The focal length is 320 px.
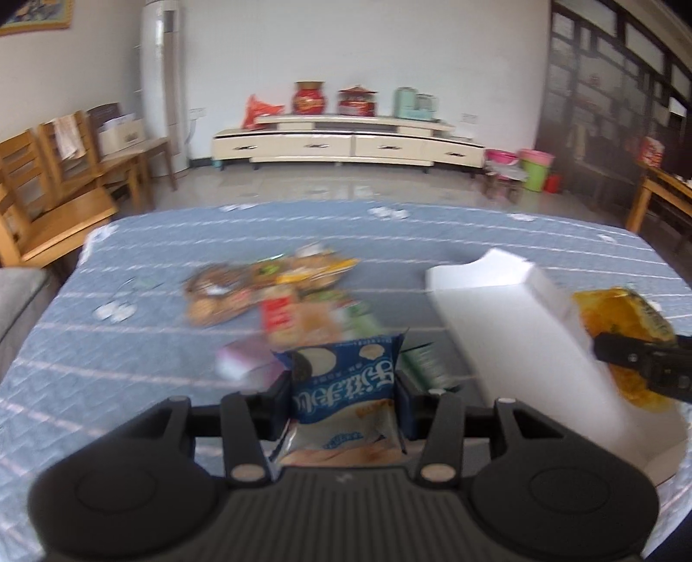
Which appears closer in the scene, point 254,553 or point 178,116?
point 254,553

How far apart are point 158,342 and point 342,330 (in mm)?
197

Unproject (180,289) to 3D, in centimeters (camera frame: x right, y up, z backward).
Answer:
(-20.7, 1.6, -36.9)

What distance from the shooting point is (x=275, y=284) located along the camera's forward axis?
342 mm

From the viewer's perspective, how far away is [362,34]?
197.7cm

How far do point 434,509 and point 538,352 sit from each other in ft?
1.05

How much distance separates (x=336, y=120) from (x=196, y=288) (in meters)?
2.37

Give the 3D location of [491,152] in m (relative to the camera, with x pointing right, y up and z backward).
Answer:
(1.322, 1.348, -2.473)

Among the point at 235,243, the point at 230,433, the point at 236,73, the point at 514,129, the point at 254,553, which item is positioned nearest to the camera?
the point at 254,553

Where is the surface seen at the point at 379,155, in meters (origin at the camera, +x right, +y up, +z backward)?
(0.284, 1.187, -2.422)

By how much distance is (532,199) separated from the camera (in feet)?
7.66

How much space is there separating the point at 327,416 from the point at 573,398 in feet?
0.90

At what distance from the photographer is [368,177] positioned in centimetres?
238.0

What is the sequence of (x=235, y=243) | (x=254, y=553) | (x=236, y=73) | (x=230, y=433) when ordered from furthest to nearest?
1. (x=236, y=73)
2. (x=235, y=243)
3. (x=230, y=433)
4. (x=254, y=553)

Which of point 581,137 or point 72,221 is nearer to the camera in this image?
point 72,221

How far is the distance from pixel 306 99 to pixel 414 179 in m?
1.09

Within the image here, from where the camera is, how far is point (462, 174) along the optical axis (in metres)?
2.65

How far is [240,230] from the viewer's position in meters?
0.49

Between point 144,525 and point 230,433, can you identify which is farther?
point 230,433

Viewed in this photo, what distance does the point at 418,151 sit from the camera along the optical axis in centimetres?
242.2

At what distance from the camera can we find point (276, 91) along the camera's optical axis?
225.6 centimetres

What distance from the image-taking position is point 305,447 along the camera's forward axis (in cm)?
11.7

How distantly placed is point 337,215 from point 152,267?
31.2 centimetres
